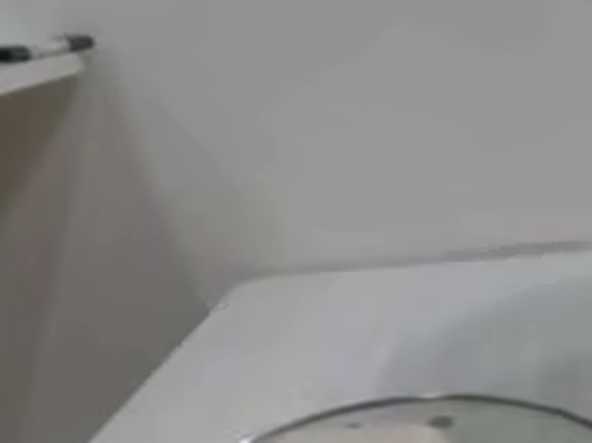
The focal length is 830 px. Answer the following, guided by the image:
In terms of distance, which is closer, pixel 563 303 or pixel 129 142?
pixel 563 303

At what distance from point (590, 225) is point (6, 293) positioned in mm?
544

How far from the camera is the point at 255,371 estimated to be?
583 millimetres

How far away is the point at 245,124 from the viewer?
2.375ft

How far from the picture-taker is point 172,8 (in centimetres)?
71.1

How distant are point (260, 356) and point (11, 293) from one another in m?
0.338

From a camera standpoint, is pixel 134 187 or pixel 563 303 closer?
pixel 563 303

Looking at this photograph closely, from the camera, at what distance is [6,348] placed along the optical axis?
869mm

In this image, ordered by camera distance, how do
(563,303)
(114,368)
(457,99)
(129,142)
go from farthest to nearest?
(114,368), (129,142), (457,99), (563,303)

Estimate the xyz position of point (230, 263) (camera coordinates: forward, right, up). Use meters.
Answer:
(0.770, -0.054, -0.038)

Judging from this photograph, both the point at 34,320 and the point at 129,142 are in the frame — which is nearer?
the point at 129,142

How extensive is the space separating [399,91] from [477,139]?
0.240 ft

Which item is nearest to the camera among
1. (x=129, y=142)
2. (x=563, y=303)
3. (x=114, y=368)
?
(x=563, y=303)

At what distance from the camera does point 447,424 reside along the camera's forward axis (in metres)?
0.444

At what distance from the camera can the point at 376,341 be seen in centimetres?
58.5

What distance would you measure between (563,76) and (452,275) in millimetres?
181

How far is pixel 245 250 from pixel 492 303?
0.812 feet

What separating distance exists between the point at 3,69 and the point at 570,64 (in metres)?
0.416

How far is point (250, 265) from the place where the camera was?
2.510ft

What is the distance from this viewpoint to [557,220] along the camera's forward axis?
666 mm

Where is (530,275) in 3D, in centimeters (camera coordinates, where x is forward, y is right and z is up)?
(63.4, 18.4, -4.2)

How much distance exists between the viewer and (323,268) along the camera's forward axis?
74.4cm

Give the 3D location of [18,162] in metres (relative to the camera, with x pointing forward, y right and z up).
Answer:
(0.798, -0.233, 0.049)
